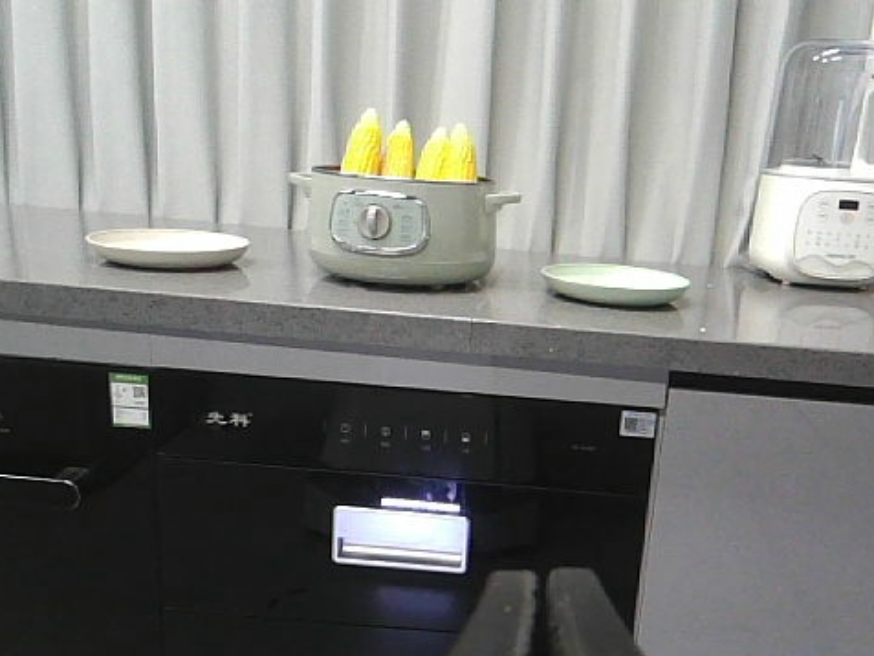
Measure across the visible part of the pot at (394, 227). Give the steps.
Real size ≈ 24.2 cm
Endpoints: (310, 221), (493, 235)
Apparent size = √((493 − 310)² + (235 − 221)²) = 184 px
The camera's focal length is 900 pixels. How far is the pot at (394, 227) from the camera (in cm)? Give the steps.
Distance = focal length × real size / apparent size = 900 × 24.2 / 184 = 118.4 cm
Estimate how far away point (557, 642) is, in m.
0.08
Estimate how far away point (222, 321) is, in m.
1.02
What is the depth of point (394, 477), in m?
1.09
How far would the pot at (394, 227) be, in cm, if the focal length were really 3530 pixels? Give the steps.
Distance = focal length × real size / apparent size = 3530 × 24.2 / 184 = 464.3 cm
